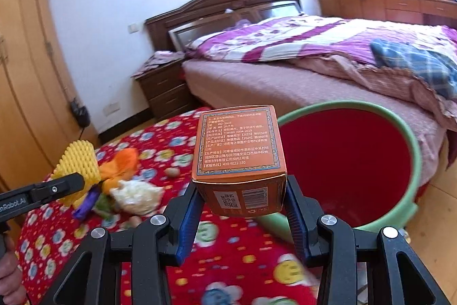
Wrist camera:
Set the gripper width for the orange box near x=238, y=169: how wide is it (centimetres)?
4.2 cm
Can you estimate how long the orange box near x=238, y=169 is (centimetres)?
6.1 cm
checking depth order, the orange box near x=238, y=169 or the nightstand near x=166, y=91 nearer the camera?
The orange box
